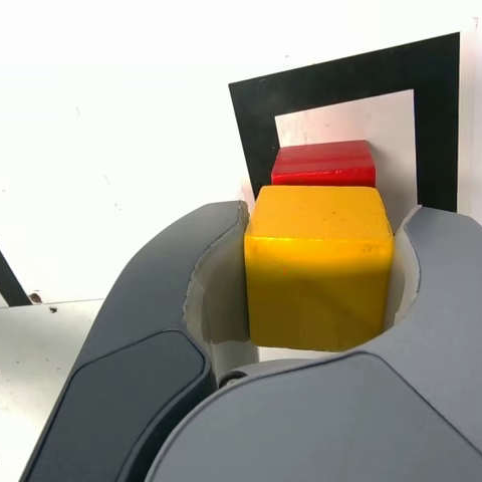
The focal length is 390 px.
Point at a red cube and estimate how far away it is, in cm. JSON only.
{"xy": [334, 163], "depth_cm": 15.8}
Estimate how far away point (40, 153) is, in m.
0.210
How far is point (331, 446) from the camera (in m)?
0.051
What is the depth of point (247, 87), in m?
0.178
